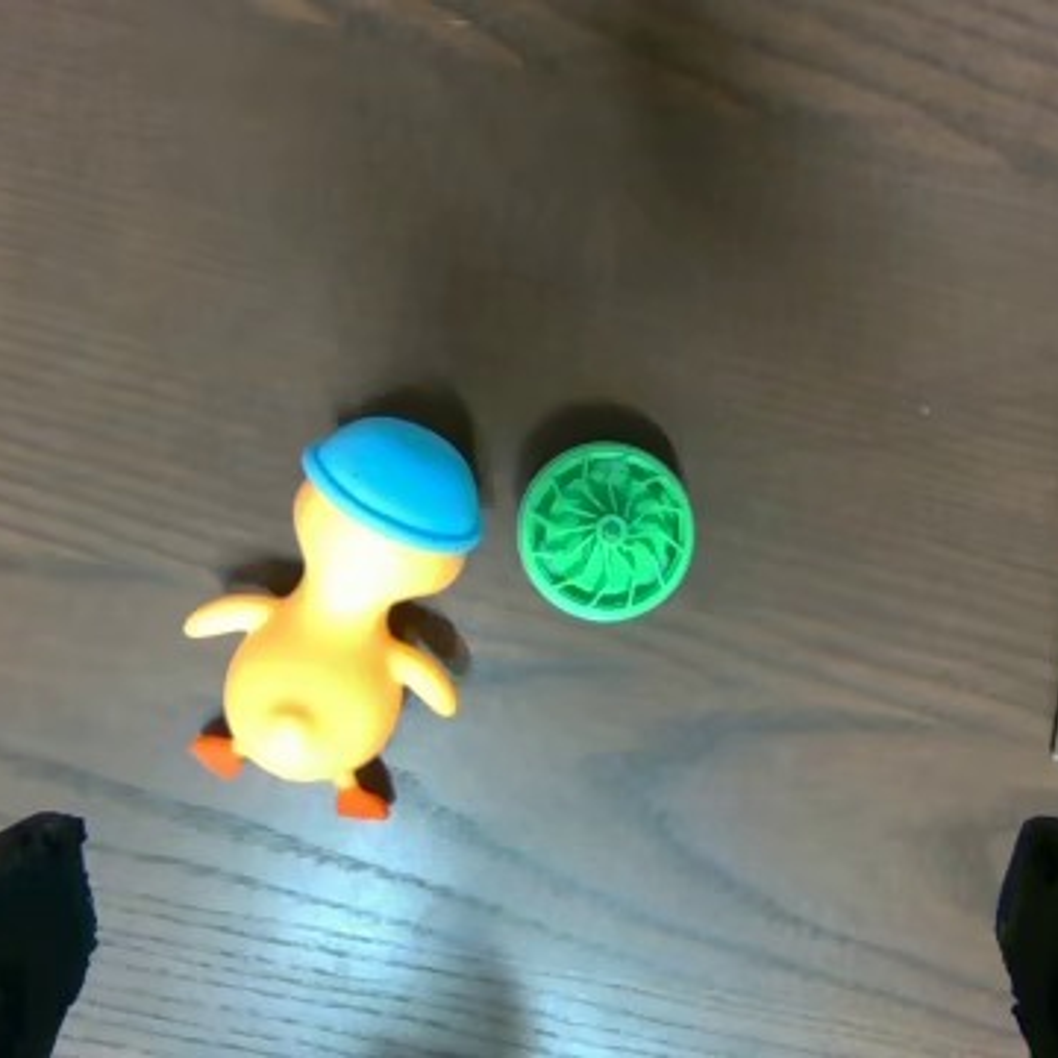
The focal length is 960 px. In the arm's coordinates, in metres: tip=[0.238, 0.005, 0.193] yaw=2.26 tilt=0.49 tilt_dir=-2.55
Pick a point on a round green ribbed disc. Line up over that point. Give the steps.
Round green ribbed disc: at (606, 524)
Where the gripper would land: (495, 661)
Error right in the picture ≈ 0.031 m
Error up in the picture ≈ 0.042 m
Picture right, in the arm's axes = (cos(yaw), sin(yaw)) = (cos(2.26), sin(2.26)) = (-0.636, 0.772)
Picture up, in the arm's axes = (-sin(yaw), cos(yaw)) = (-0.772, -0.636)
Move = error right × picture right + error up × picture up = 0.031 × (-0.636, 0.772) + 0.042 × (-0.772, -0.636) = (-0.052, -0.003) m
New position = tip + move = (0.238, 0.005) + (-0.052, -0.003) = (0.186, 0.002) m
Length of the move = √((-0.052)² + (-0.003)²) = 0.052 m
Lined up already (within 0.02 m)? 0.052 ≥ 0.02, so no
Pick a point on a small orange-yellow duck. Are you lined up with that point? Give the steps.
Small orange-yellow duck: at (386, 512)
Where the gripper would land: (495, 661)
Error right in the picture ≈ -0.030 m
Error up in the picture ≈ 0.044 m
Picture right, in the arm's axes = (cos(yaw), sin(yaw)) = (cos(2.26), sin(2.26)) = (-0.636, 0.772)
Picture up, in the arm's axes = (-sin(yaw), cos(yaw)) = (-0.772, -0.636)
Move = error right × picture right + error up × picture up = -0.030 × (-0.636, 0.772) + 0.044 × (-0.772, -0.636) = (-0.015, -0.051) m
New position = tip + move = (0.238, 0.005) + (-0.015, -0.051) = (0.223, -0.046) m
Length of the move = √((-0.015)² + (-0.051)²) = 0.053 m
Lined up (within 0.02 m)? 0.053 ≥ 0.02, so no
